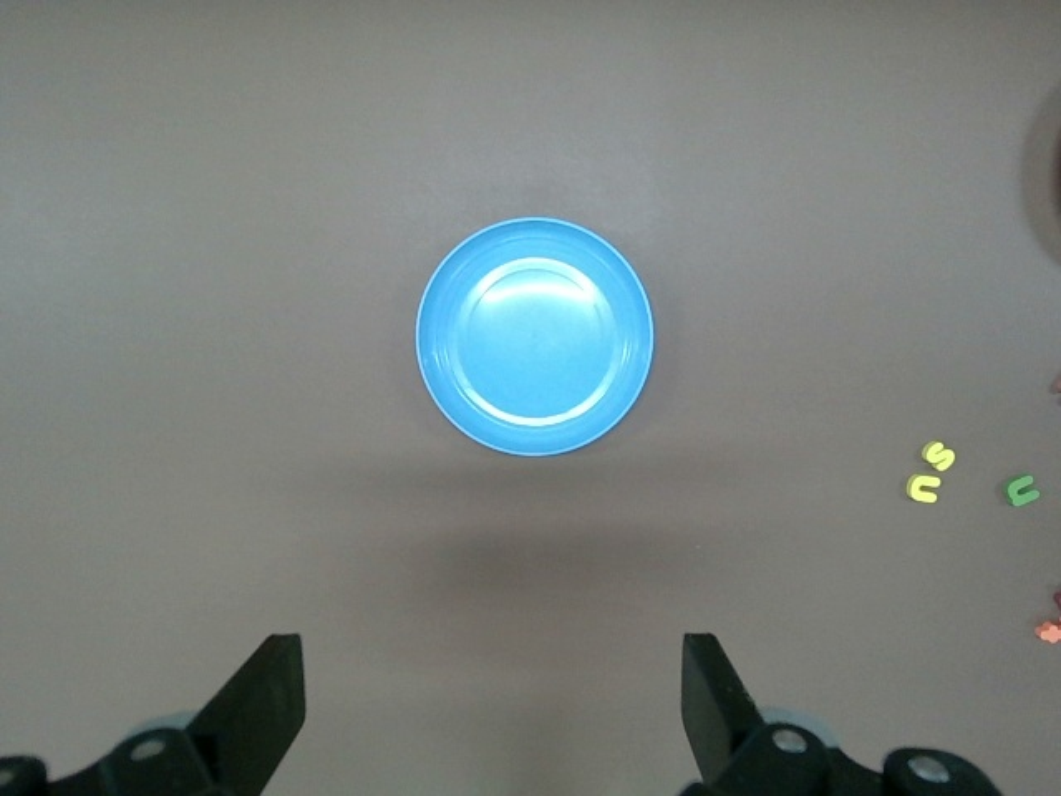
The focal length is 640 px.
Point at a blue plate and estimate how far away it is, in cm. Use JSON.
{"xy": [536, 315], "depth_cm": 54.8}
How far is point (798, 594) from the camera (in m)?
0.58
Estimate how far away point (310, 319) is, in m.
0.56
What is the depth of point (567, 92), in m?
0.53
